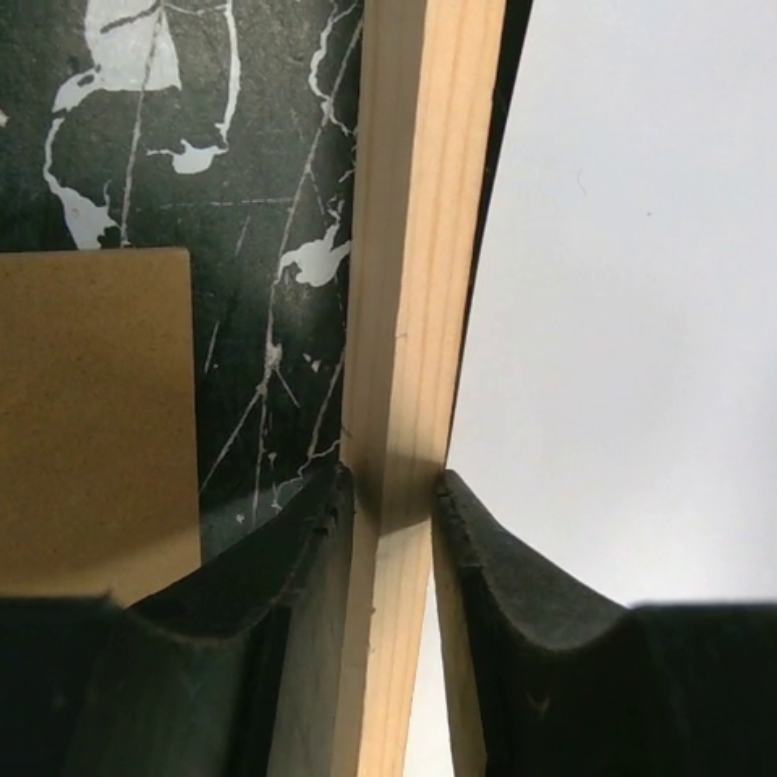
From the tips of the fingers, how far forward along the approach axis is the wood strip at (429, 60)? approximately 2.5 cm
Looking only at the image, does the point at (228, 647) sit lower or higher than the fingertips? lower
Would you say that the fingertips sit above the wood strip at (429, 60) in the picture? no
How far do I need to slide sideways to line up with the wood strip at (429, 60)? right by 0.7 cm
